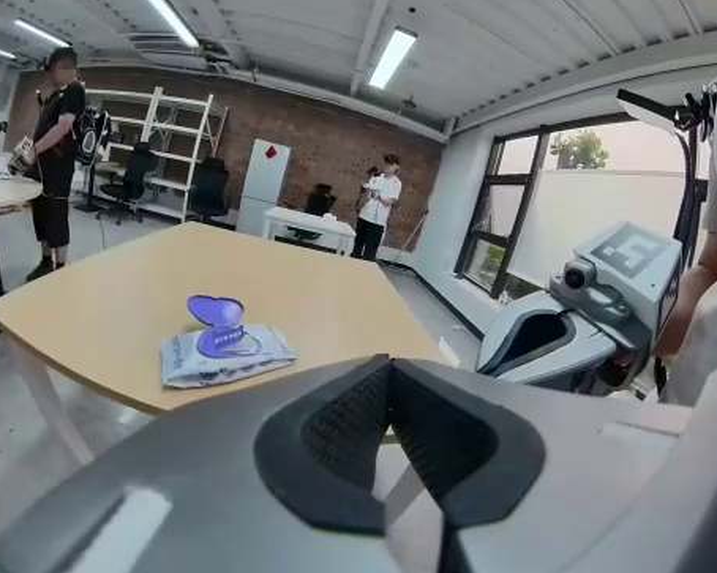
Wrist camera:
Query: Between point x=441, y=289 and point x=539, y=138, which is further from where the shot was taken?
Result: Comparing point x=539, y=138 with point x=441, y=289, the object at greater depth is point x=441, y=289.
Query: From where this photo was taken, how far away is the pack at pixel x=223, y=349?
Result: Relative to the camera, the pack at pixel x=223, y=349 sits at a depth of 0.38m.
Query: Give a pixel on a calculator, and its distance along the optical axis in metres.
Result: I don't see any calculator in this image.
Query: Between point x=304, y=71 and point x=330, y=95, what's the distance?
Result: Measured point to point, point x=304, y=71 and point x=330, y=95 are 0.73m apart.
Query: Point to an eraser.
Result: I don't see the eraser anywhere in the frame.
